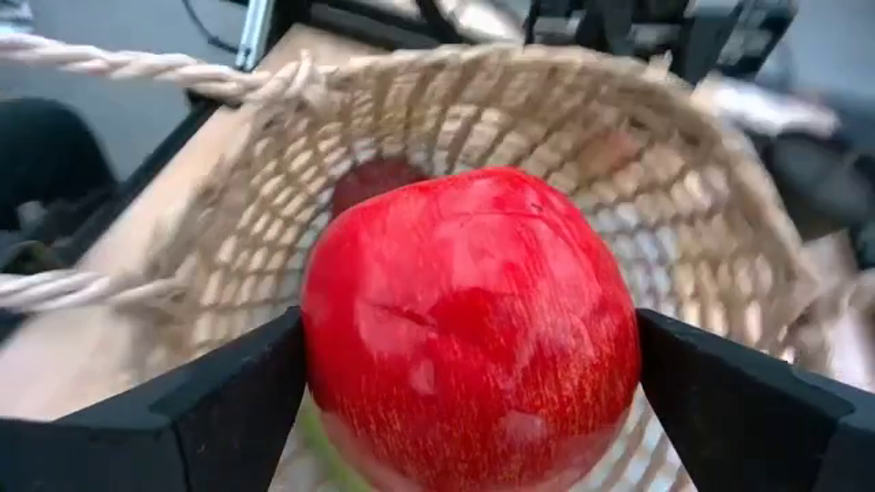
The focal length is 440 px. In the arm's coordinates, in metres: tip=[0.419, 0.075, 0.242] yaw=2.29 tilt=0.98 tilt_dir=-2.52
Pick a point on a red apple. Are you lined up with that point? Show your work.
Red apple: pixel (475, 356)
Spot straight below the gripper: (477, 323)
Gap right in the picture ≈ -0.005 m
Gap up in the picture ≈ -0.017 m
Picture right, in the arm's axes = (cos(yaw), sin(yaw)) = (cos(2.29), sin(2.29)) = (-0.659, 0.752)
Picture up, in the arm's axes = (-sin(yaw), cos(yaw)) = (-0.752, -0.659)
Move = gap right · picture right + gap up · picture up = -0.005 · (-0.659, 0.752) + (-0.017) · (-0.752, -0.659) = (0.016, 0.007) m
New position = tip + move = (0.419, 0.075) + (0.016, 0.007) = (0.435, 0.082) m
Length of the move = √(0.016² + 0.007²) = 0.017 m
Lined up (within 0.02 m)? 0.017 < 0.02, so yes
